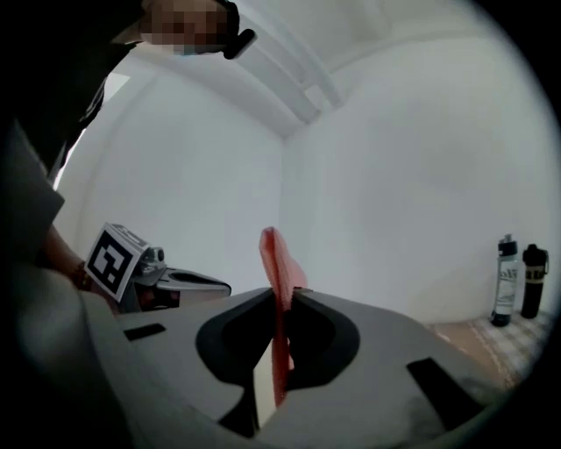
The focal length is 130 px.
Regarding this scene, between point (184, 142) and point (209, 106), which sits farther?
point (209, 106)

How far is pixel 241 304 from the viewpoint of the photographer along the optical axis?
0.237ft

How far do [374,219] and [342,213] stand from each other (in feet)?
0.46

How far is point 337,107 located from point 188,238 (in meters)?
1.07

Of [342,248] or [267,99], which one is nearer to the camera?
[342,248]

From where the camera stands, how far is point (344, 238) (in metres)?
0.53

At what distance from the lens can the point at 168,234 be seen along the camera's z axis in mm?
423

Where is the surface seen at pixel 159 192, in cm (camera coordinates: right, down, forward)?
(-48.1, -11.6, 40.4)

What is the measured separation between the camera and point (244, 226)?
26.20 inches

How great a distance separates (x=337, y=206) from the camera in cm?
57.5

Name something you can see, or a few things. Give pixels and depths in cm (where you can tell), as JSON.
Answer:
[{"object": "bottles", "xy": [507, 279]}, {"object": "cloth", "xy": [280, 263], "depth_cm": 10.4}]

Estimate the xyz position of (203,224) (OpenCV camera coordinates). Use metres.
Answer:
(-0.338, 0.009, 0.527)

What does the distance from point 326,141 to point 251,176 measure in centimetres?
47.5

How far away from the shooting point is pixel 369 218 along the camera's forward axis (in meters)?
0.47

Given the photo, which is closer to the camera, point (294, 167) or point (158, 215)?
point (158, 215)

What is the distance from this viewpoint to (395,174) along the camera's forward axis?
16.03 inches

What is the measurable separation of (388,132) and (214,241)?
3.032 feet

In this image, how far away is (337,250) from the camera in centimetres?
54.2
